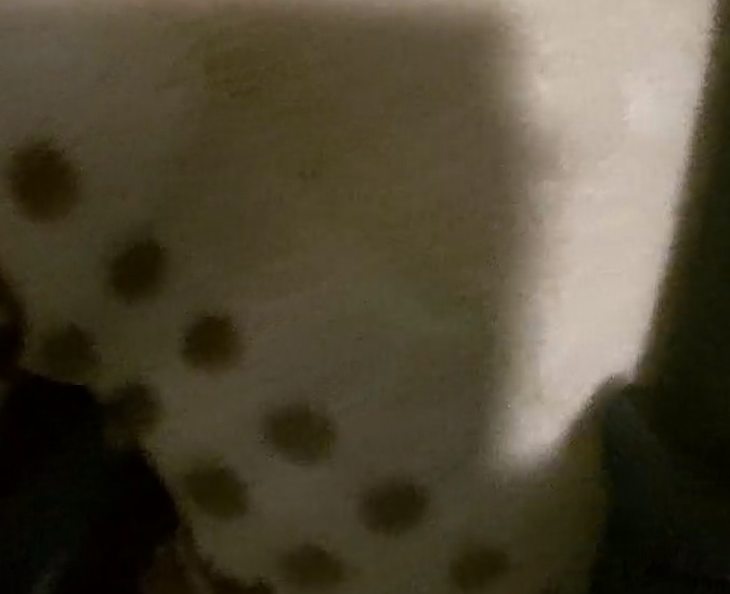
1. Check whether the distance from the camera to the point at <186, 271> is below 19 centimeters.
yes
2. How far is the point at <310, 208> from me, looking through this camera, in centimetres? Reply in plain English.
By my estimate, the point at <310, 208> is 9.7 centimeters from the camera.
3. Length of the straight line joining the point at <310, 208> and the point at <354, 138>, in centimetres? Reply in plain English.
The Euclidean distance from the point at <310, 208> to the point at <354, 138> measures 1.3 centimeters.
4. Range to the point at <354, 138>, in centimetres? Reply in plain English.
The point at <354, 138> has a depth from the camera of 9.9 centimeters.
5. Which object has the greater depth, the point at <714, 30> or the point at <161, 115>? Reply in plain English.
Of the two, the point at <714, 30> and the point at <161, 115>, the farther is the point at <714, 30>.
